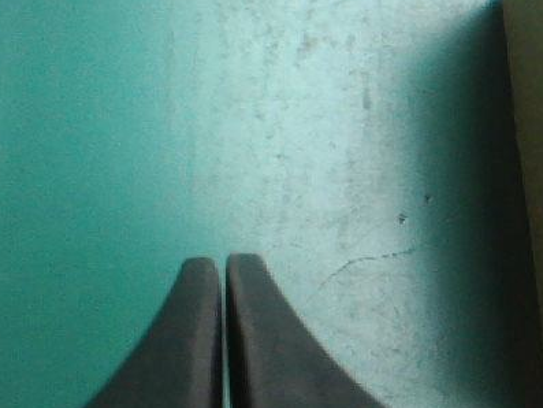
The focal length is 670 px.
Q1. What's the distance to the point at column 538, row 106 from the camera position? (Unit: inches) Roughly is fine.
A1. 10 inches

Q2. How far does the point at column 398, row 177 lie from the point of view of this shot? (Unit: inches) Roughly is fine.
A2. 11 inches

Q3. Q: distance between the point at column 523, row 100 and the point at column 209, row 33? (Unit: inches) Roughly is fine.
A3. 5 inches

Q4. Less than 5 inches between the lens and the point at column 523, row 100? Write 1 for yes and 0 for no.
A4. 0

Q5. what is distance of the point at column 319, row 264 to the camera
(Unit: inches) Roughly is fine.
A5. 11 inches

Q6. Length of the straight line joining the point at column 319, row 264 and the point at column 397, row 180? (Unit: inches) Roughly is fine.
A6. 2 inches

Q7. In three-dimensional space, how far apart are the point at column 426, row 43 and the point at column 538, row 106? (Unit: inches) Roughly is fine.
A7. 2 inches

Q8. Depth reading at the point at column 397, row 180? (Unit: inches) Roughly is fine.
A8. 11 inches

